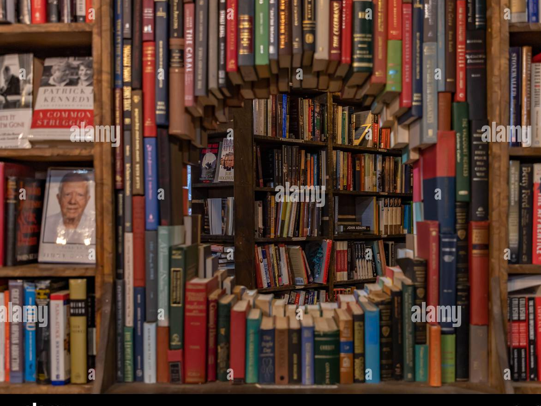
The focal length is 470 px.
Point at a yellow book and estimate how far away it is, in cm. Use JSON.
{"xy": [78, 330], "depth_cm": 109.4}
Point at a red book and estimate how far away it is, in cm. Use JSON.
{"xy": [197, 328], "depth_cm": 108.4}
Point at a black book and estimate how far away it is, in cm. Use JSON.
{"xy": [525, 213], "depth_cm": 107.9}
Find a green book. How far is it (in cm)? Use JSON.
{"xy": [178, 289], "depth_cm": 109.2}
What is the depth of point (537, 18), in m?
1.08
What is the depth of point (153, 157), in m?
1.09
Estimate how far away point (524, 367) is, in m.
1.08
